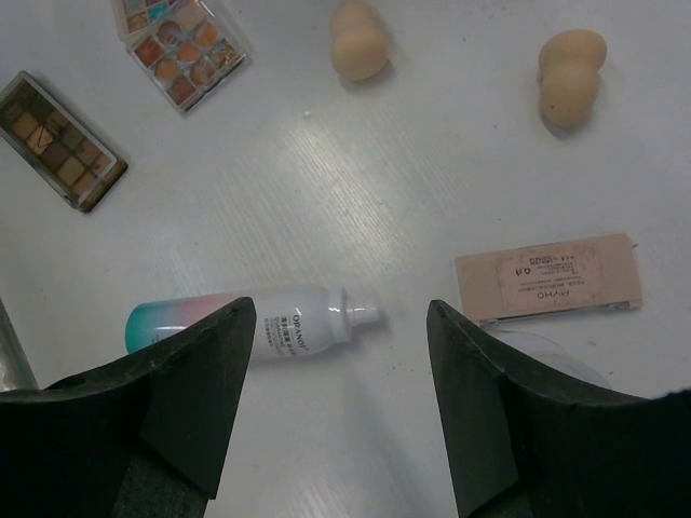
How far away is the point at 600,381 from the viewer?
0.833 ft

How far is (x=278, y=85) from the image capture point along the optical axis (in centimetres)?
31.8

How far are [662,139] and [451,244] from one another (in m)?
0.15

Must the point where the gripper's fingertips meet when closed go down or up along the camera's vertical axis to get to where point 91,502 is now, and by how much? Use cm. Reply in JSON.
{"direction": "down", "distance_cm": 1.9}

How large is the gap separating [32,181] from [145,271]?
0.13 m

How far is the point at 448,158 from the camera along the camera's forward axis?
290mm

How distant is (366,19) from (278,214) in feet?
0.48

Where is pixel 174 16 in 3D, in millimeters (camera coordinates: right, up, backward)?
(-140, 185, -324)

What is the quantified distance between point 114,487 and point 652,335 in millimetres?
288

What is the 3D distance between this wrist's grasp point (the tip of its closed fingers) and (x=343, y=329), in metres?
0.10

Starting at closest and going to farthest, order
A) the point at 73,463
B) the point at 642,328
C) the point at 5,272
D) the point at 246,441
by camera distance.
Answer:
the point at 73,463
the point at 642,328
the point at 246,441
the point at 5,272

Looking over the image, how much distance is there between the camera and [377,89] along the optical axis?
0.31 m

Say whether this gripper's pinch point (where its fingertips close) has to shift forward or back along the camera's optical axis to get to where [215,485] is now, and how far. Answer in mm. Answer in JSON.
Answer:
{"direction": "back", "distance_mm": 37}

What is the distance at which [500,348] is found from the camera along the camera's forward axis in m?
0.10

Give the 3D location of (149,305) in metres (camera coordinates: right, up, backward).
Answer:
(-0.132, -0.032, -0.270)

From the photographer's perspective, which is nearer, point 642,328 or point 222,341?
point 222,341

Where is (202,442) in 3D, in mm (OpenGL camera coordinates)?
(-37, -46, -102)

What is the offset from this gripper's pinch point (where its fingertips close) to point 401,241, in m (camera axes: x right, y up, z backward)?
(0.037, 0.029, -0.137)

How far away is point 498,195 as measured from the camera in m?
0.28

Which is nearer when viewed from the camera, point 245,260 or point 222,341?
point 222,341

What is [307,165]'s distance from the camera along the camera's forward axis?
0.30 metres

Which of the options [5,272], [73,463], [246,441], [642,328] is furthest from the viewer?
[5,272]

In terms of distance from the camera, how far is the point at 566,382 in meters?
0.08

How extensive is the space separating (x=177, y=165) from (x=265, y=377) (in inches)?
6.75

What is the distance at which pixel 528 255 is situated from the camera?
26.4 centimetres

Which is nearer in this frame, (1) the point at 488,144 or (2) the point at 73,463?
(2) the point at 73,463

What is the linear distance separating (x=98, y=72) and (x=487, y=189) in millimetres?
324
